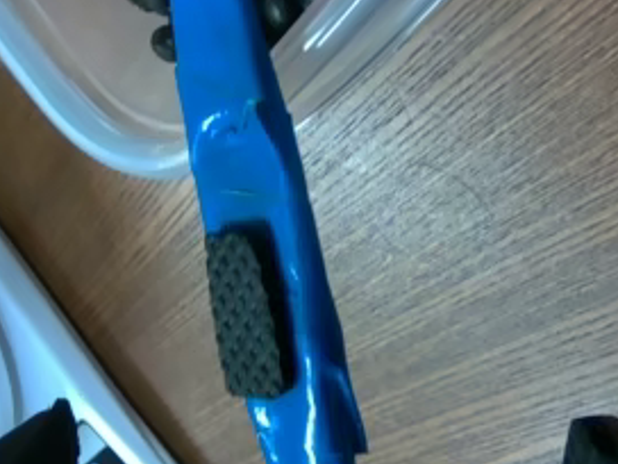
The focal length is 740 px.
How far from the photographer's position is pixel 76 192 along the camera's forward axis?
29.3 cm

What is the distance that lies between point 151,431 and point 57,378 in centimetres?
4.7

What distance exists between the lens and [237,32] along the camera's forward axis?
10.6 centimetres

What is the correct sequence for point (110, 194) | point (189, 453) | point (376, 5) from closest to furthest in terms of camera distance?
point (376, 5), point (110, 194), point (189, 453)

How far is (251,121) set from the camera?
0.347 feet

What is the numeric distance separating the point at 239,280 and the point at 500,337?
11.1cm

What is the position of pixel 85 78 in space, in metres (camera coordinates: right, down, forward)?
(-0.046, -0.032, 0.152)

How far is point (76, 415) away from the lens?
0.314 m

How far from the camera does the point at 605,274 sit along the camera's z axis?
0.175 metres

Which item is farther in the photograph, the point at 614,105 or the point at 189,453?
the point at 189,453

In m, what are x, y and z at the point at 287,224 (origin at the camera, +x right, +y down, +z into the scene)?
(-0.003, -0.001, 0.105)

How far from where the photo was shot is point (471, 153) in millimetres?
183

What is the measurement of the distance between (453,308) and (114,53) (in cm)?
11.2

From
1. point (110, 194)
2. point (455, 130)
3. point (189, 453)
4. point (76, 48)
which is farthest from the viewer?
point (189, 453)

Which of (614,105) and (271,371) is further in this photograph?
(614,105)

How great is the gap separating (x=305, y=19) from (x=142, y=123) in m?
0.050

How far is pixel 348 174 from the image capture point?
0.685 feet

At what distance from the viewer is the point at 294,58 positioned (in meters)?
0.114

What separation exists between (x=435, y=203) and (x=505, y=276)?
0.086ft

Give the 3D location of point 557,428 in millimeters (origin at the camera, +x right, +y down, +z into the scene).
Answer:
(68, 53, 201)

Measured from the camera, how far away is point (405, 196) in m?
0.200

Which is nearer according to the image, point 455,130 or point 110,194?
point 455,130

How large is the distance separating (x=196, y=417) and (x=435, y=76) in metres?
0.184
